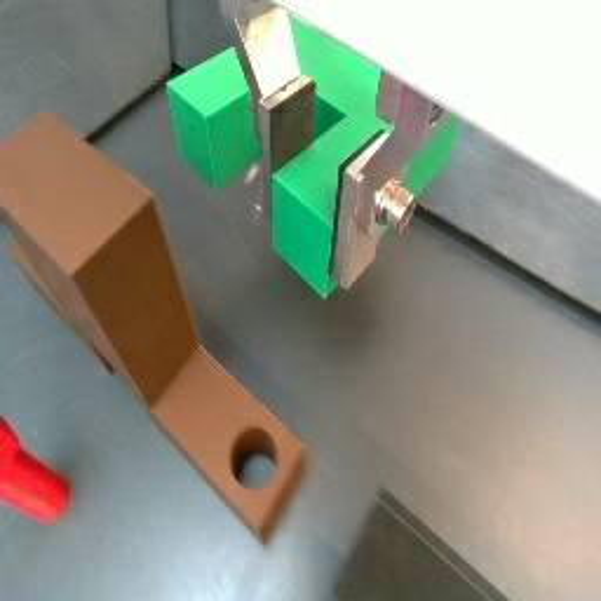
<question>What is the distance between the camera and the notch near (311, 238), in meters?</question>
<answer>0.142 m.</answer>
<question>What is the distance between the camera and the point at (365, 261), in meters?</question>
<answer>0.135 m.</answer>
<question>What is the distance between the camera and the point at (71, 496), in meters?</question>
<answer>0.171 m.</answer>
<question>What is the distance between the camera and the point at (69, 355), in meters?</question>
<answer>0.203 m.</answer>
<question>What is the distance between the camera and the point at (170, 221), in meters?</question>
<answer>0.248 m.</answer>
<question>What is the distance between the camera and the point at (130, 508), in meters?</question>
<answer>0.169 m.</answer>
